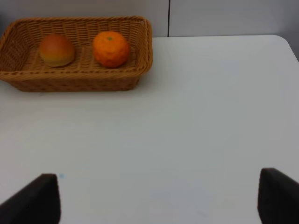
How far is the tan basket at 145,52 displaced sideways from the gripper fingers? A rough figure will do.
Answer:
0.01 m left
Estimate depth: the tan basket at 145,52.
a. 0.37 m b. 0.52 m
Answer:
b
